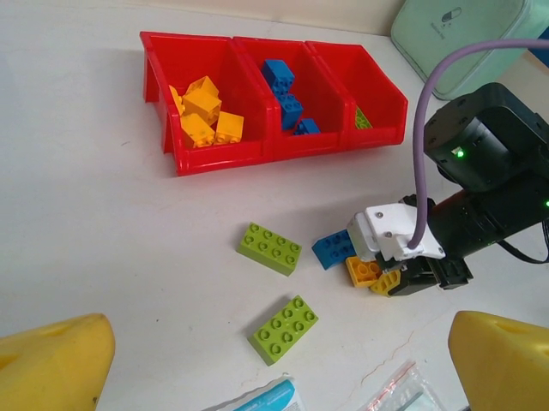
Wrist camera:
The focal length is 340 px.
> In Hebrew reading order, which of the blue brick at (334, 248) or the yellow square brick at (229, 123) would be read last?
the yellow square brick
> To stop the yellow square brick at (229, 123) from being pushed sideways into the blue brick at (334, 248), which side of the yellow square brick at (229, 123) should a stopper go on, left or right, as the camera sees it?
right
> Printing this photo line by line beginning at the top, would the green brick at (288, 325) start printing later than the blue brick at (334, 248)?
yes
